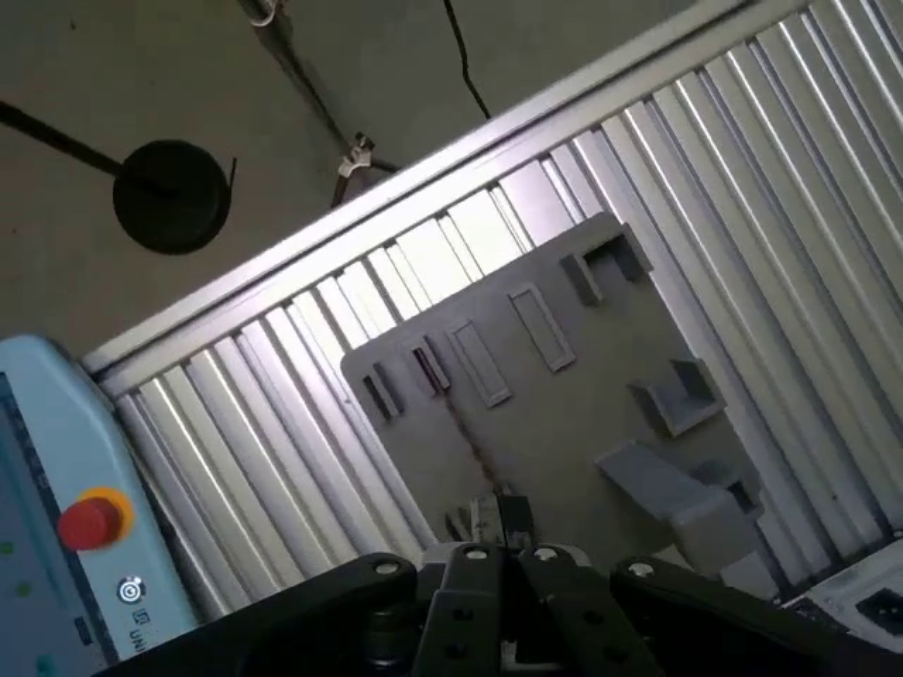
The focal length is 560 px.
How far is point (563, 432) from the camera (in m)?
0.367
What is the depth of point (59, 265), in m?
1.187
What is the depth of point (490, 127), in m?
0.370
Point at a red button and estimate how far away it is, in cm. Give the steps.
Position in the image: (89, 525)
Opposite edges: (89, 498), (89, 549)
Apparent size = 549 - 498 = 51 px
Physical size ≈ 2.9 cm
Depth = focal length × physical size / apparent size = 560 × 2.9 / 51 = 31.8 cm
